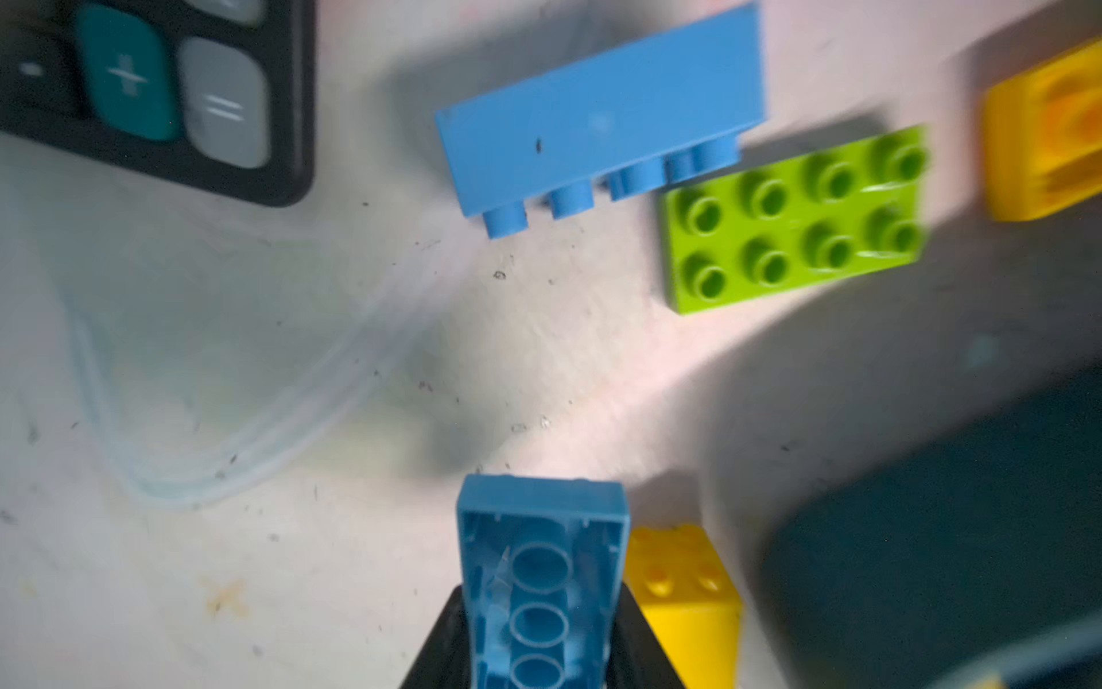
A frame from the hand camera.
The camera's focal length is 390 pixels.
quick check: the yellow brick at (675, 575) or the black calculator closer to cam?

the black calculator

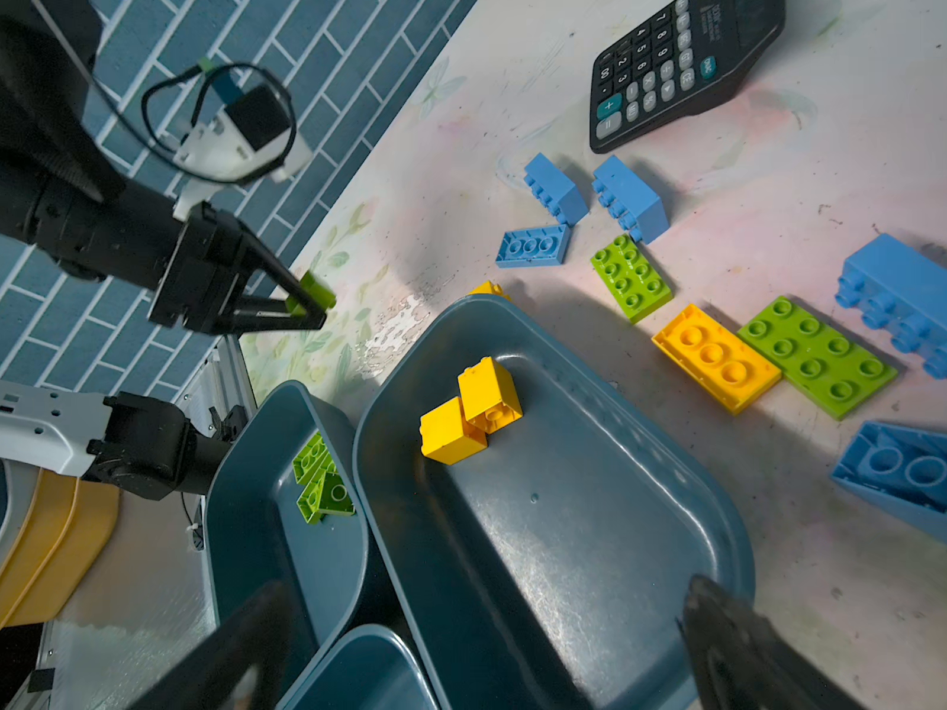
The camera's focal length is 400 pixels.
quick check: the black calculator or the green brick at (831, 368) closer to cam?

the green brick

